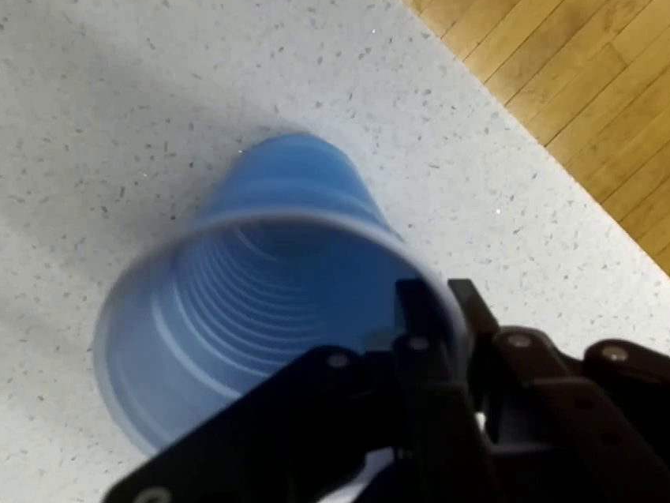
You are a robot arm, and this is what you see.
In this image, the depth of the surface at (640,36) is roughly 1068 millimeters.
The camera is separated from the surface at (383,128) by 242 millimeters.
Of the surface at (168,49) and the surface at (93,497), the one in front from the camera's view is the surface at (168,49).
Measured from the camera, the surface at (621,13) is 1052 millimeters away.
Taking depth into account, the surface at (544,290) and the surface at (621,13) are 994 millimeters apart.
